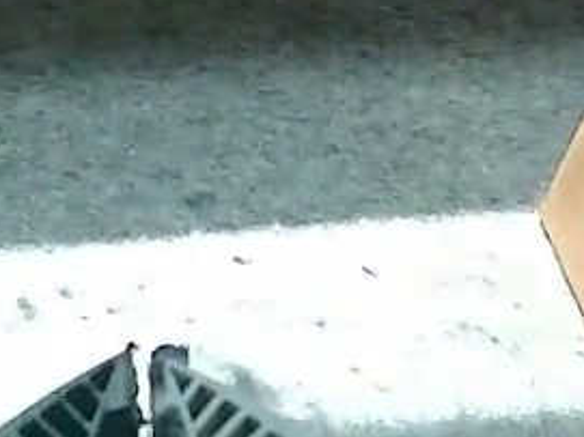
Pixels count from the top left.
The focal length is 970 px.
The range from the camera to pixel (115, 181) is 34 centimeters.
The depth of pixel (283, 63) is 41 centimeters.
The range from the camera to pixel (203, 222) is 33 centimeters.
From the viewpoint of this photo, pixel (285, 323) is 30 centimeters away.
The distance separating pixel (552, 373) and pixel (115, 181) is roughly 16 centimeters.
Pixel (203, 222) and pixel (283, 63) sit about 11 centimeters from each other.
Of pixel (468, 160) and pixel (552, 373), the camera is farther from pixel (468, 160).
